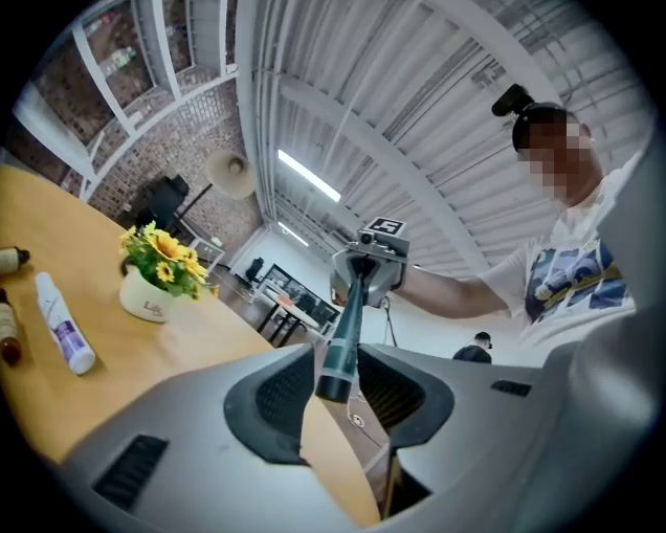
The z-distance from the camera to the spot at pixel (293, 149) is 257cm.
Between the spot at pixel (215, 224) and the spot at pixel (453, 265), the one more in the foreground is the spot at pixel (453, 265).
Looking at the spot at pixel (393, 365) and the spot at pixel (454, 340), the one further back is the spot at pixel (454, 340).
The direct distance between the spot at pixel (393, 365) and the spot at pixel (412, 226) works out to 298cm.
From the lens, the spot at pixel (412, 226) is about 260cm away.
